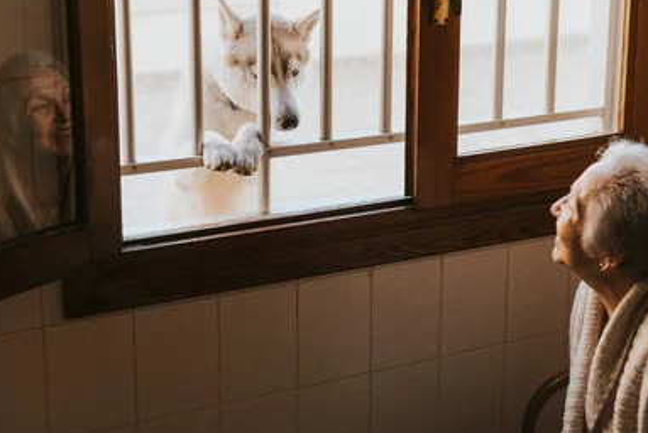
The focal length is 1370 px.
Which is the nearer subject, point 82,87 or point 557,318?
point 82,87

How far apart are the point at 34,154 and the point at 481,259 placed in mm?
986

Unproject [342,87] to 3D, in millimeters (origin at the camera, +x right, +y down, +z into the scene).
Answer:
(39, -270, 2859)

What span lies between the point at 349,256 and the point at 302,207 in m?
0.13

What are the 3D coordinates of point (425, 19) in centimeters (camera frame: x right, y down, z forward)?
(19, -36, 251)

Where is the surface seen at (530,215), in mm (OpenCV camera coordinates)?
(418, -2, 2761)

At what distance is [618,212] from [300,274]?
26.6 inches

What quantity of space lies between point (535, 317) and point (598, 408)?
67cm

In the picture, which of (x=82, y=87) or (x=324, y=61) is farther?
(x=324, y=61)

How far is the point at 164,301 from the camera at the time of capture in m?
2.43

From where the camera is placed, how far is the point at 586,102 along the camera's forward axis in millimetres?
2898

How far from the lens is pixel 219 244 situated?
244 centimetres

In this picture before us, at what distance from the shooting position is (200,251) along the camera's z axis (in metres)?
2.43

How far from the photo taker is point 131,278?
7.79 ft

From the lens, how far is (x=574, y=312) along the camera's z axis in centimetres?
235

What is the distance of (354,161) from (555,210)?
2.35ft

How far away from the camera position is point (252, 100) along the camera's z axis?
266 centimetres

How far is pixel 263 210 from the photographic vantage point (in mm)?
2600

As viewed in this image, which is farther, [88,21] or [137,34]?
[137,34]

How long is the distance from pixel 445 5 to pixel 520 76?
376mm

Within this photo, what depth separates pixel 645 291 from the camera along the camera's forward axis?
83.8 inches
